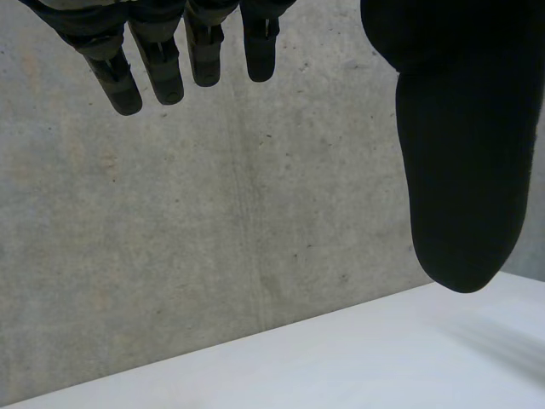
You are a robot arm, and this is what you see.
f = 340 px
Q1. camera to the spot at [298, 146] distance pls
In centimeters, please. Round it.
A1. 75 cm

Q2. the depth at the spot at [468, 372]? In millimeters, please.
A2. 527 mm

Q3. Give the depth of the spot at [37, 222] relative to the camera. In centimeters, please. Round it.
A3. 60 cm

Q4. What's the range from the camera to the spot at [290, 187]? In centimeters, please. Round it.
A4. 75 cm

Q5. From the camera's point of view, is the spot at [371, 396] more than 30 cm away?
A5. yes

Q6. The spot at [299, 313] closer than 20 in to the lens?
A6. no

